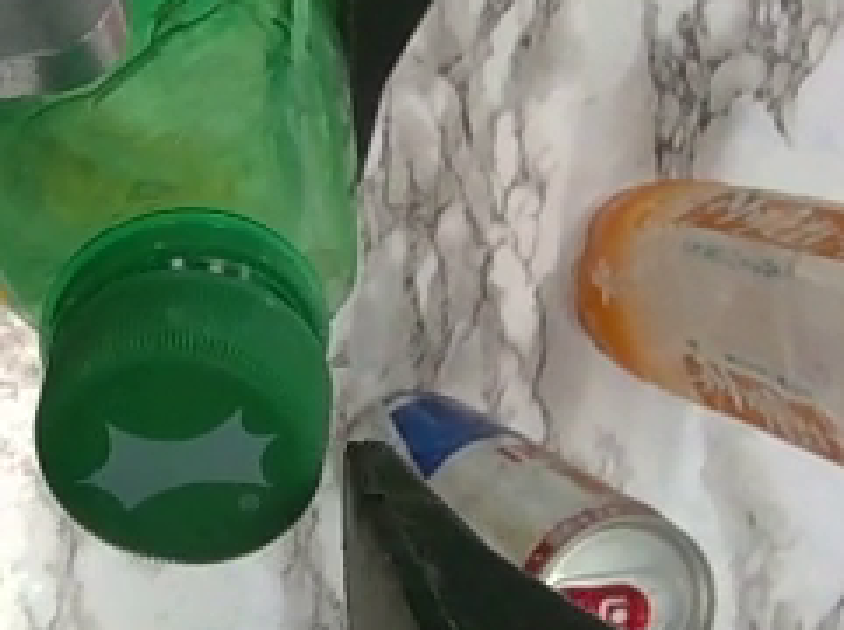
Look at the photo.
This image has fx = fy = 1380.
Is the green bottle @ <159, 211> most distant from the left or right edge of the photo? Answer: right
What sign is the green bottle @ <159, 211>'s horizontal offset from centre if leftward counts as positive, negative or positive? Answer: positive
